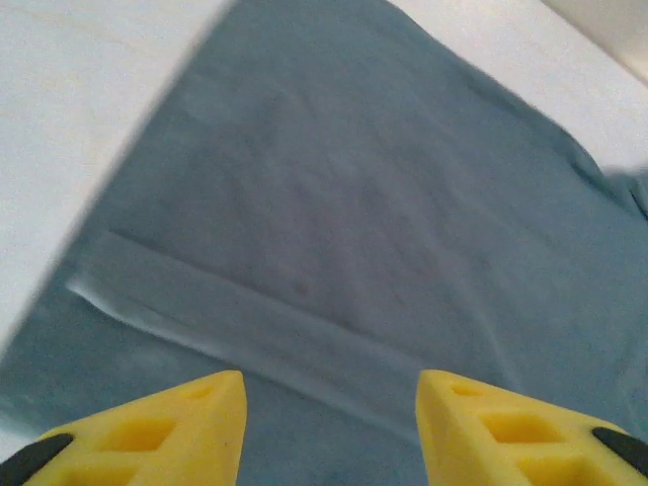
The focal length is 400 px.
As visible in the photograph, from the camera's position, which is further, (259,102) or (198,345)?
(259,102)

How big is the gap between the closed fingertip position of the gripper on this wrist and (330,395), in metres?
0.160

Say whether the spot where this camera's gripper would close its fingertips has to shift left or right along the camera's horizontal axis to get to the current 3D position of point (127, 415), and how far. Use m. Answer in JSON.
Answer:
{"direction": "left", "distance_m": 0.037}

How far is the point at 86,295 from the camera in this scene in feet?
0.681

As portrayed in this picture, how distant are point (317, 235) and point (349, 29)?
180 millimetres

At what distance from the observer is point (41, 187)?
0.212 meters

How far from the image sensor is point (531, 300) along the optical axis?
0.324m

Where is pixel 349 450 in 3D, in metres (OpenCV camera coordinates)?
(0.015, 0.125, 0.238)

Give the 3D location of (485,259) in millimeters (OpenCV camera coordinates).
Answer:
(128, 14, 316)

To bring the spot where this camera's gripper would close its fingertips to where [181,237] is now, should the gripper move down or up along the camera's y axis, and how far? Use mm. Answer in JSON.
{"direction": "up", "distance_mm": 38}

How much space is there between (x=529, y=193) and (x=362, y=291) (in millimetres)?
195

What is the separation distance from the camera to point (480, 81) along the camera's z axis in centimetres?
36.9

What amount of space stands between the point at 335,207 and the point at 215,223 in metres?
0.083

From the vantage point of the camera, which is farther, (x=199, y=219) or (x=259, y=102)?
(x=259, y=102)

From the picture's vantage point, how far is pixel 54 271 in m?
0.205

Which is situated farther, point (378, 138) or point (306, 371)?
point (378, 138)

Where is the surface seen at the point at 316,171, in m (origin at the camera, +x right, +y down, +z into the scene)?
(-0.006, -0.049, 0.279)

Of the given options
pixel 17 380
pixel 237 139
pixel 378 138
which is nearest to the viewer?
pixel 17 380

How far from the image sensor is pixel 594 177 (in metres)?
0.398

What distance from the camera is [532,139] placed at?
376mm

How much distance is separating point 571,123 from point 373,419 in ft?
1.184

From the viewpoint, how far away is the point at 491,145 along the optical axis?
1.157 ft

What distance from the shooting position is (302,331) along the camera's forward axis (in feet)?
0.806

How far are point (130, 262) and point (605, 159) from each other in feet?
1.503

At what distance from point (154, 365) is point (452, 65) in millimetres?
341

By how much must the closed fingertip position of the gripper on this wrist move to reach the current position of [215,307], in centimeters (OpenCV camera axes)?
(-6.5, 0.3, 13.7)

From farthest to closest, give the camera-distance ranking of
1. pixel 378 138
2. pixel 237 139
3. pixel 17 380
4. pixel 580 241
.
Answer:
pixel 580 241
pixel 378 138
pixel 237 139
pixel 17 380
